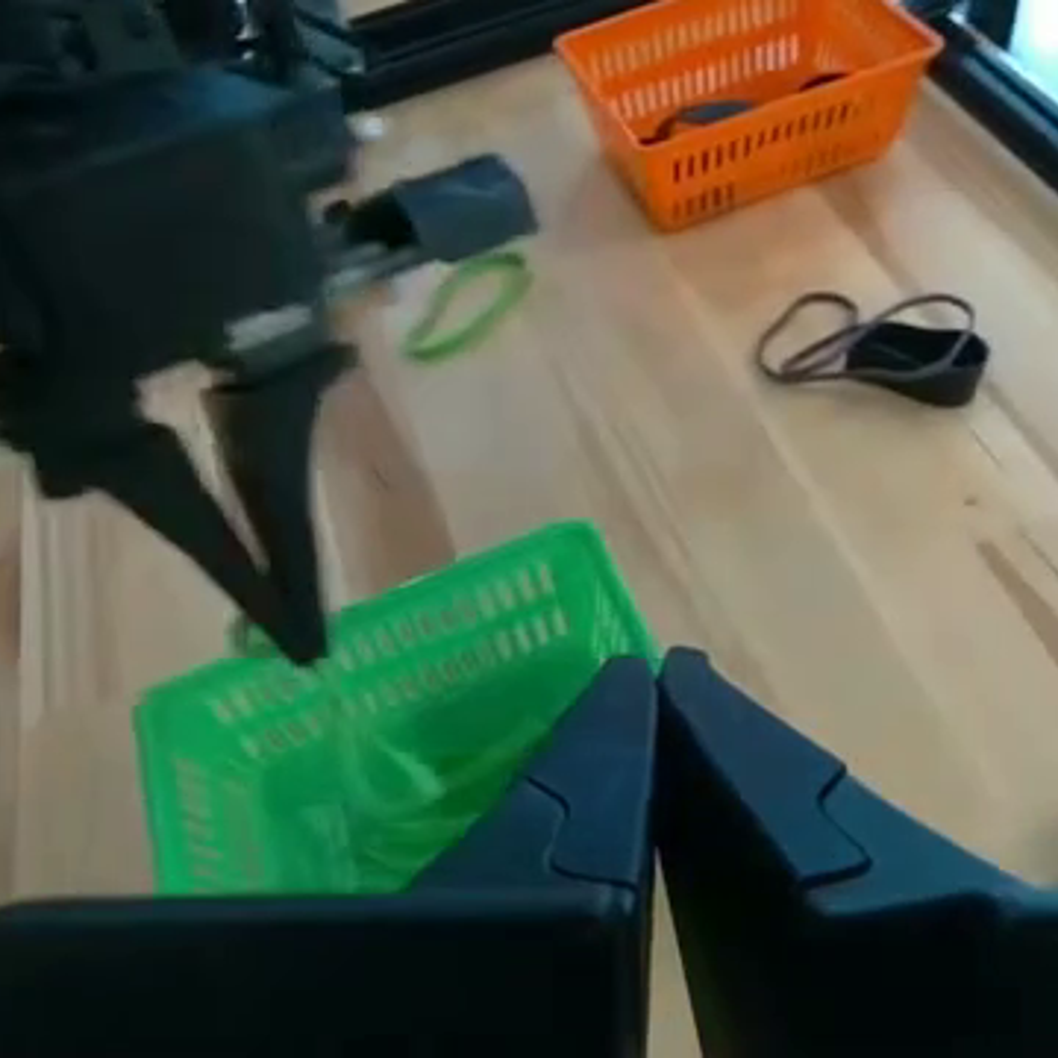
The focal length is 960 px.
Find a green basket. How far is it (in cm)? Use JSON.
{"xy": [327, 765], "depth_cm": 32.6}
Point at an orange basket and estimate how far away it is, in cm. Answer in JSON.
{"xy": [686, 54], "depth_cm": 49.5}
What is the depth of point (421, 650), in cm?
31.8
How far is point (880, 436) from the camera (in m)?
0.38
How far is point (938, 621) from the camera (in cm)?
33.0
